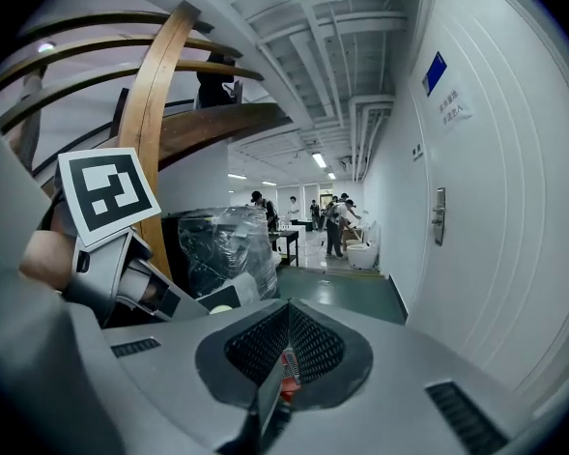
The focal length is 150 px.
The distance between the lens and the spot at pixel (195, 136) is 0.67 m.
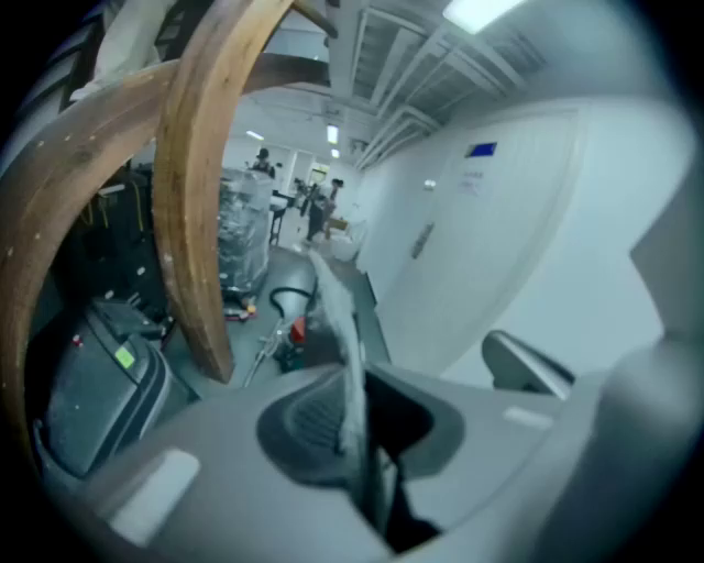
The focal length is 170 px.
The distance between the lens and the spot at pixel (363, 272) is 2.82 m.
